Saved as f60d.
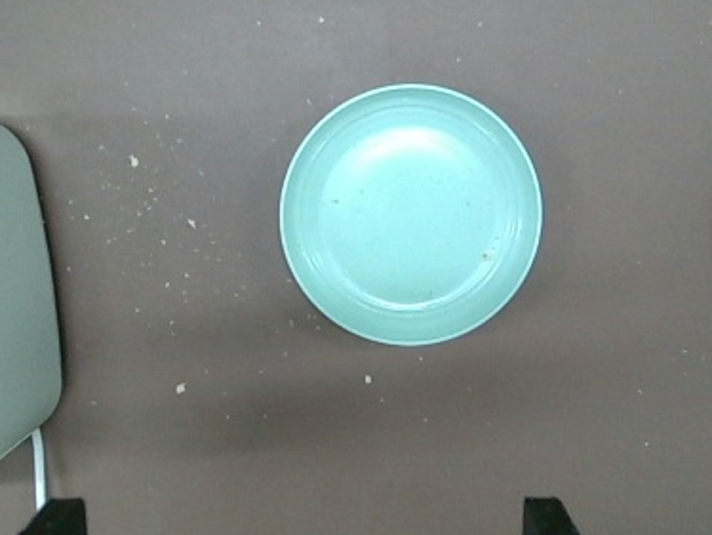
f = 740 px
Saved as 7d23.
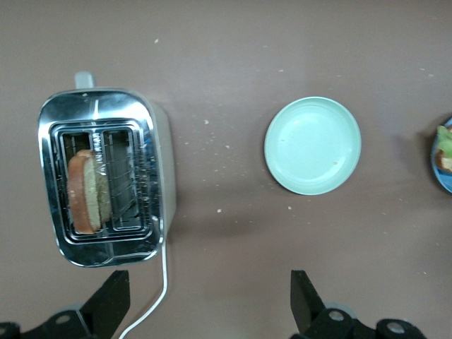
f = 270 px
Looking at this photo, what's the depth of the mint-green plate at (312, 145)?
Estimated at 568 millimetres.
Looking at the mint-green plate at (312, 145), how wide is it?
About 201 millimetres, judging by the image.
